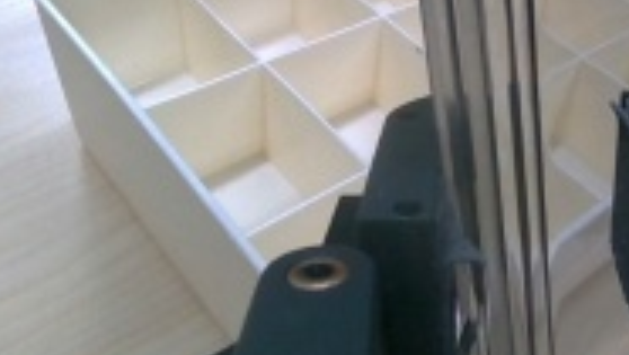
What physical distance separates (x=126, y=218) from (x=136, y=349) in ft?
0.174

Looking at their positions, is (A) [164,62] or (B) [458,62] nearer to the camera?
(B) [458,62]

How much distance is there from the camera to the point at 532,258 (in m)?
0.083

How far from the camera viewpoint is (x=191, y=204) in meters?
0.213

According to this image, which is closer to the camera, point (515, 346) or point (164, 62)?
point (515, 346)

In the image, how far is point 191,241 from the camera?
0.234 meters

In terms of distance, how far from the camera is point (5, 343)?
25.4 centimetres

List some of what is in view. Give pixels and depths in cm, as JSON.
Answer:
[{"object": "tray", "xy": [136, 21], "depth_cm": 30.6}]

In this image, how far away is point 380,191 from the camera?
0.081 meters

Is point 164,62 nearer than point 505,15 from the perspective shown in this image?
No

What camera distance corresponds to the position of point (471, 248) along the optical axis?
81mm

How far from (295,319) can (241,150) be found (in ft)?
0.770

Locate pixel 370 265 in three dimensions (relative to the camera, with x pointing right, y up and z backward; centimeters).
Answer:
(0.6, -0.8, -7.2)

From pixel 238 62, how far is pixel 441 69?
0.729 feet

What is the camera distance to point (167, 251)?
0.269m

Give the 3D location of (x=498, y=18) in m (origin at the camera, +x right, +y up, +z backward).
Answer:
(0.019, 0.016, -0.072)

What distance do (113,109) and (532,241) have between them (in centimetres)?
18.1

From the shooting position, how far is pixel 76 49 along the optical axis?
24.4 centimetres
